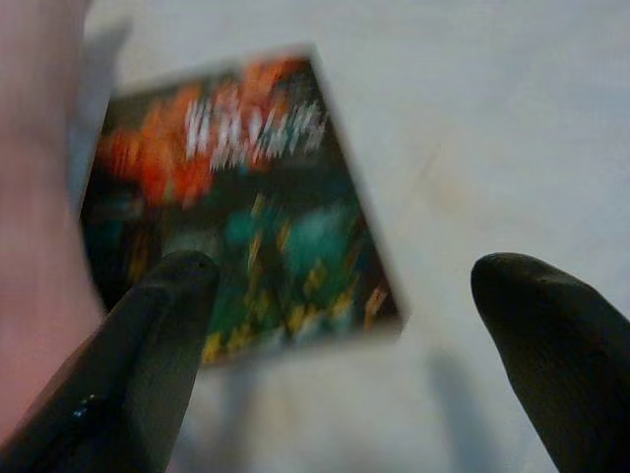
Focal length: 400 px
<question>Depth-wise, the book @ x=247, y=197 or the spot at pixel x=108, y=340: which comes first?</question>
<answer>the spot at pixel x=108, y=340</answer>
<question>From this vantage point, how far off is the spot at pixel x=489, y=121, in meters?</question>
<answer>0.25 meters</answer>
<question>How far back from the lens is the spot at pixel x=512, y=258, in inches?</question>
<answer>4 inches</answer>
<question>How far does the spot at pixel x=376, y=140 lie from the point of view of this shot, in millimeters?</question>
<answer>241 millimeters</answer>
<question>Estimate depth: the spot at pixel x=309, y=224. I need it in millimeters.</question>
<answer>187 millimeters</answer>
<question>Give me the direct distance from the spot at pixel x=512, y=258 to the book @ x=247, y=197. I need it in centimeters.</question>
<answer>14 centimeters</answer>
